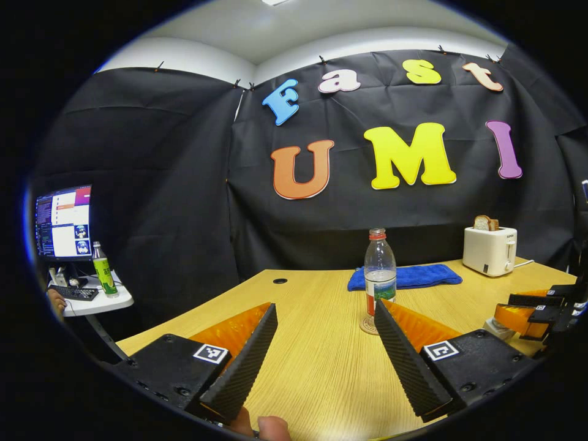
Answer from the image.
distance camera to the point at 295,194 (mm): 812
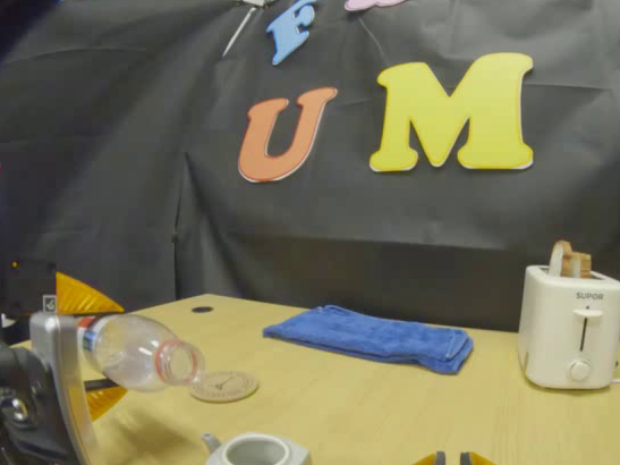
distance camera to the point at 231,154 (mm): 1132
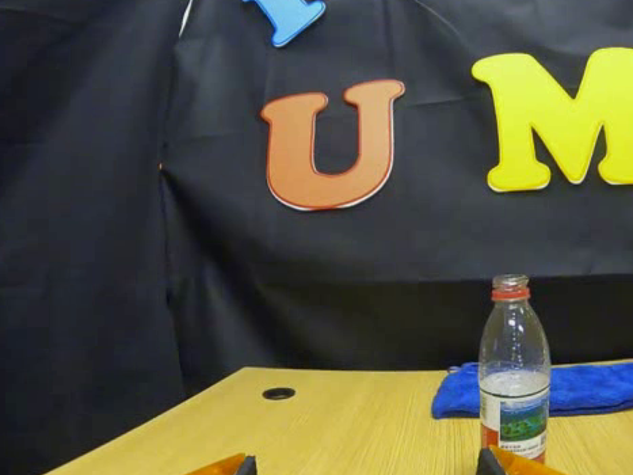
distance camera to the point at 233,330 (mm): 884
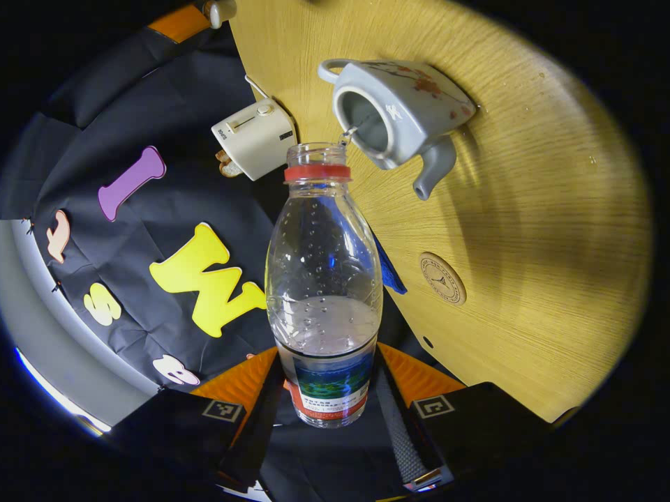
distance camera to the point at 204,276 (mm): 596
